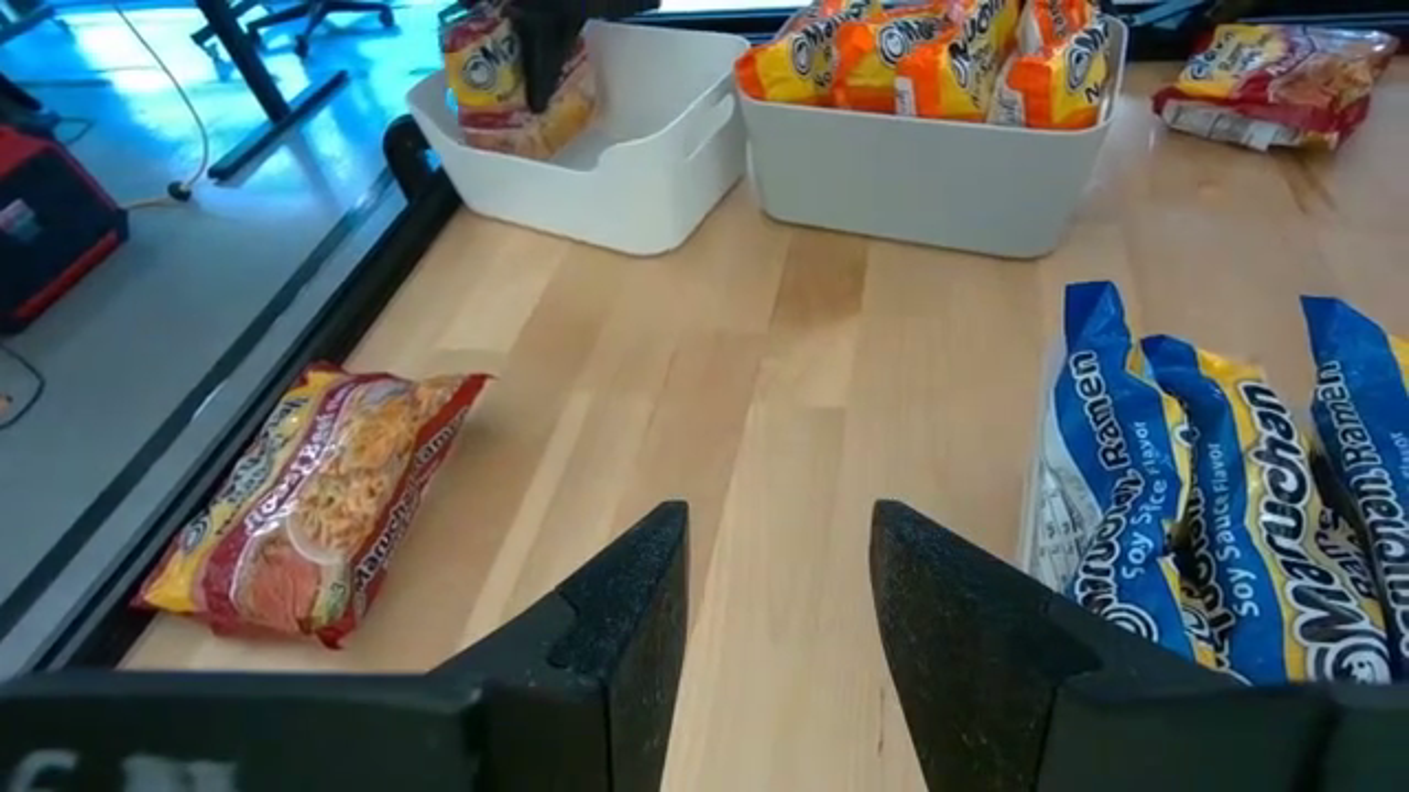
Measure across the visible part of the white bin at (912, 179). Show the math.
Actual span ≈ 18.7 cm
Edges: (760, 202), (1105, 130)
Span in the image = sqrt((1105 - 760)^2 + (202 - 130)^2) = 352 px
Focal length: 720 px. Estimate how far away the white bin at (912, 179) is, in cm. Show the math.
Distance = focal length * actual span / span in the image = 720 * 18.7 / 352 = 38.2 cm
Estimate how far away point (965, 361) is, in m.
0.354
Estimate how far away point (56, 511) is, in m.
1.516
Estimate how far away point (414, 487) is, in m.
0.320
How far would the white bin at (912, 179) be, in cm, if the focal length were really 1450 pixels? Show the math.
Distance = focal length * actual span / span in the image = 1450 * 18.7 / 352 = 77.0 cm
